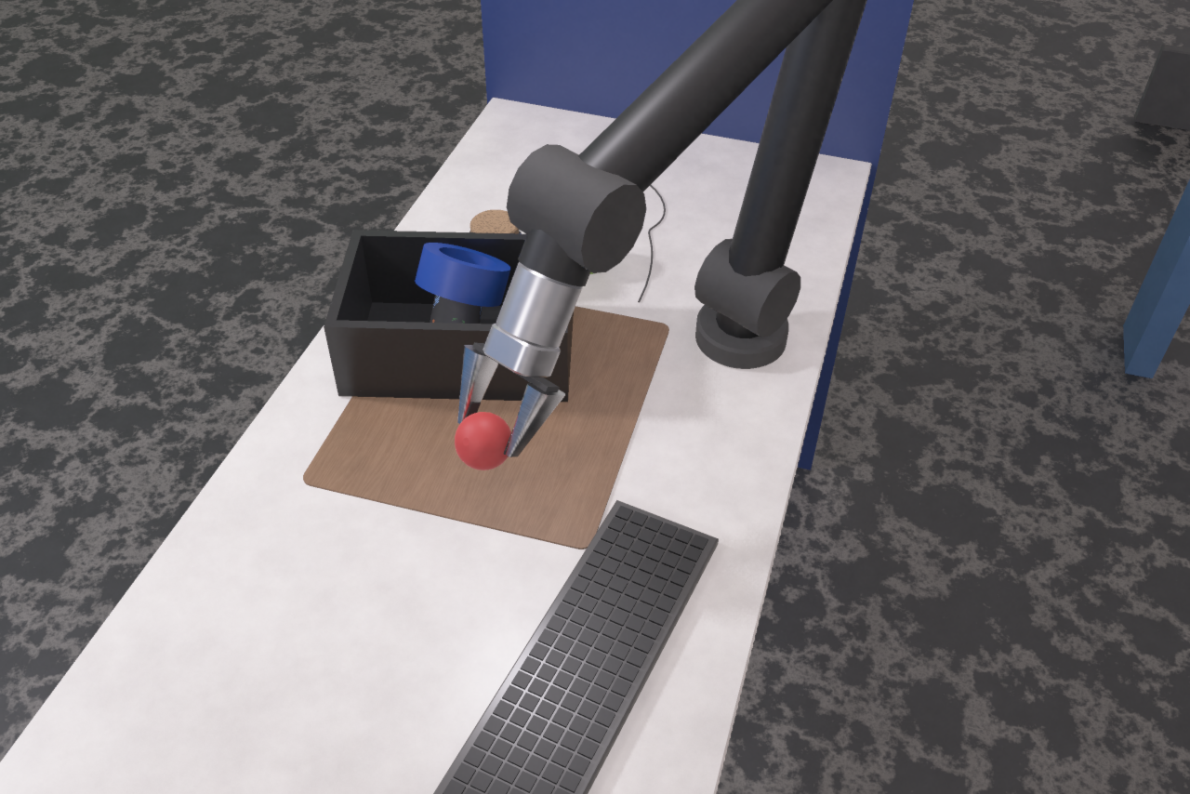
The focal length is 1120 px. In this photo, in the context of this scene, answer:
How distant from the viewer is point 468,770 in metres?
1.079

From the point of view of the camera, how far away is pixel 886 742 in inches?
77.09

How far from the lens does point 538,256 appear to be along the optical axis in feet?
3.639

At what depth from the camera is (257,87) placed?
11.584 feet

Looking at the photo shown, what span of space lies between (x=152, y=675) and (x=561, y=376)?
585mm

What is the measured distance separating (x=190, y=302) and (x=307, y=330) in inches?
12.82

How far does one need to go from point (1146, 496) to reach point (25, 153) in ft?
10.154

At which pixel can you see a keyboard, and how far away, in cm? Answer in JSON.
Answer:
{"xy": [585, 661], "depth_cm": 116.9}

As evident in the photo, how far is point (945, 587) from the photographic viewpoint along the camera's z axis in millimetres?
2194

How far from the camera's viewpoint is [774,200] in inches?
54.27

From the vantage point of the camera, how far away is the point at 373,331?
4.525ft

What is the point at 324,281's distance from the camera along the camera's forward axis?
2.849 meters

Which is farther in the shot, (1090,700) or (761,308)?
(1090,700)

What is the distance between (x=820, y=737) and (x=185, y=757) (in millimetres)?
1198

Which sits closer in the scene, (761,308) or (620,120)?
(620,120)

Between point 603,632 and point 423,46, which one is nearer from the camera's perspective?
point 603,632

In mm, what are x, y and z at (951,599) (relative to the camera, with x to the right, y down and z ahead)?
(693, 393, 2174)

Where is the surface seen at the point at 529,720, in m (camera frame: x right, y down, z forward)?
(-0.066, 0.324, 1.121)
